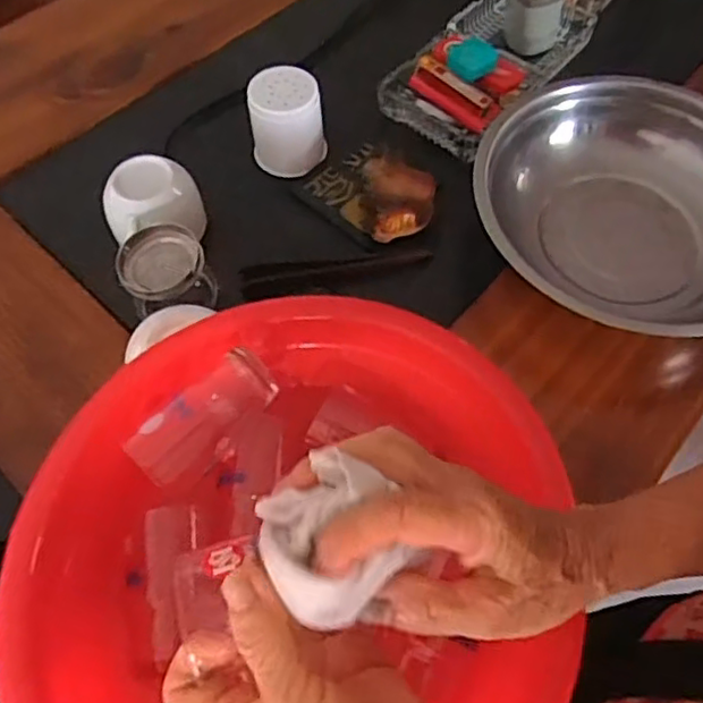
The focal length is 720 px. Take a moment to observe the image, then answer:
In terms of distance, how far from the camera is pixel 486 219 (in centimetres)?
53.6

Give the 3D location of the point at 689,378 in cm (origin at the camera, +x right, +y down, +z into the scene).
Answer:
(26.6, 1.9, 55.2)

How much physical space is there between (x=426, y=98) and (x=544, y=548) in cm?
46.4

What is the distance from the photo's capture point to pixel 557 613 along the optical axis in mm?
321

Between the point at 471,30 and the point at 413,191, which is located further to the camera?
the point at 471,30

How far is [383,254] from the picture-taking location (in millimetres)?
605

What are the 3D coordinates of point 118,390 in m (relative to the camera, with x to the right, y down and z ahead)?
(-0.143, 0.021, 0.466)

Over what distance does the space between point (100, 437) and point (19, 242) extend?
0.848 ft

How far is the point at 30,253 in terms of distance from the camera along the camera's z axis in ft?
2.037

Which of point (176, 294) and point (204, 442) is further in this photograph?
point (176, 294)

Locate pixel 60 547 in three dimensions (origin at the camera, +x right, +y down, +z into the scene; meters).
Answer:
(-0.159, 0.104, 0.433)

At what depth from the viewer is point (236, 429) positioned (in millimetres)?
486

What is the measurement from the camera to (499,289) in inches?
22.47

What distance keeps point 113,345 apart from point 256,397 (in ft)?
0.497

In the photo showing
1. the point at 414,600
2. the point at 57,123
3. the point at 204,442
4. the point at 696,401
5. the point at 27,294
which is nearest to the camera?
the point at 414,600

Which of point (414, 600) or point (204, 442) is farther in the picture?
point (204, 442)

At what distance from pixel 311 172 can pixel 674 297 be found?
0.335 metres

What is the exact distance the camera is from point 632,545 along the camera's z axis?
0.327 m

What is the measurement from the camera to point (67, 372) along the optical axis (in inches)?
22.30

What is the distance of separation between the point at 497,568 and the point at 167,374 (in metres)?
0.253

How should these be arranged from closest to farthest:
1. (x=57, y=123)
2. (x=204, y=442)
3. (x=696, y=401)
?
(x=204, y=442) < (x=696, y=401) < (x=57, y=123)

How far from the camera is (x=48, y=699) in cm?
39.3

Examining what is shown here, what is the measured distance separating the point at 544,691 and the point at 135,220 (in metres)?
0.423
